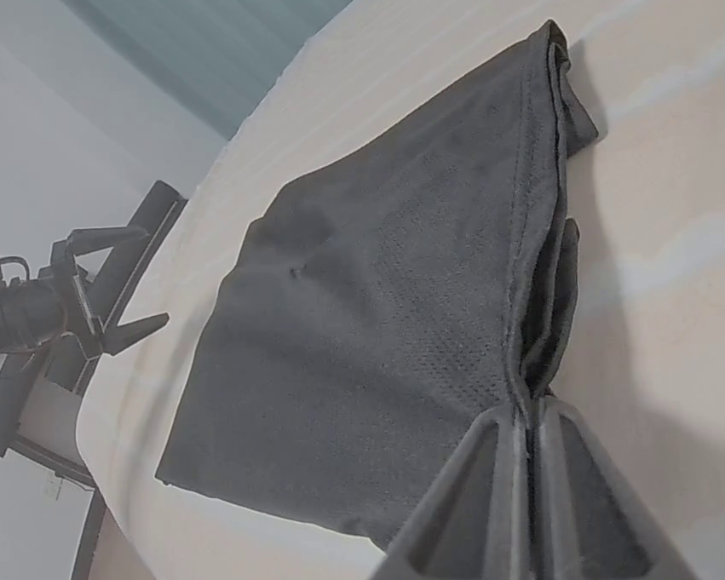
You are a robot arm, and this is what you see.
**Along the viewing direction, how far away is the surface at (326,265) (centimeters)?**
23.5 cm

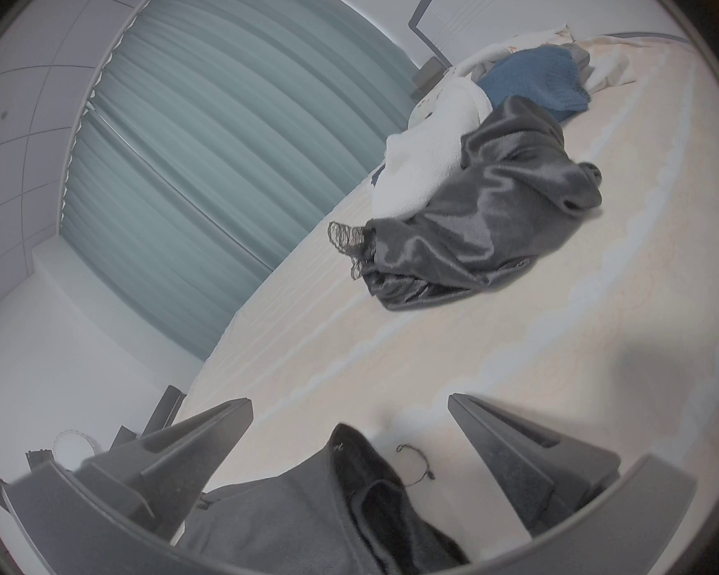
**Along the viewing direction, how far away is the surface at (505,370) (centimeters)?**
8.7 cm

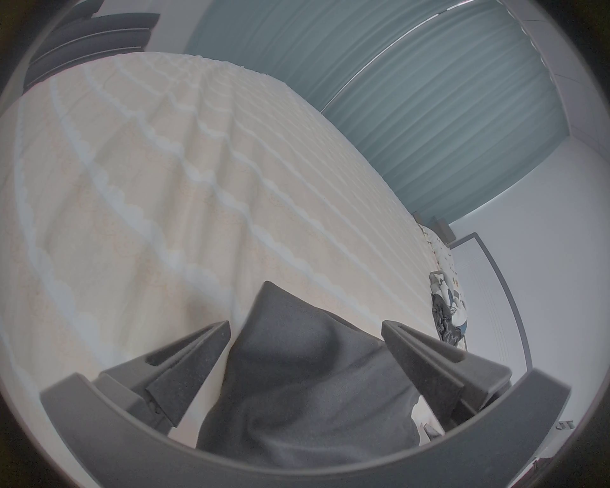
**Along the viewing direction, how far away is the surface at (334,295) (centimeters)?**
19.0 cm

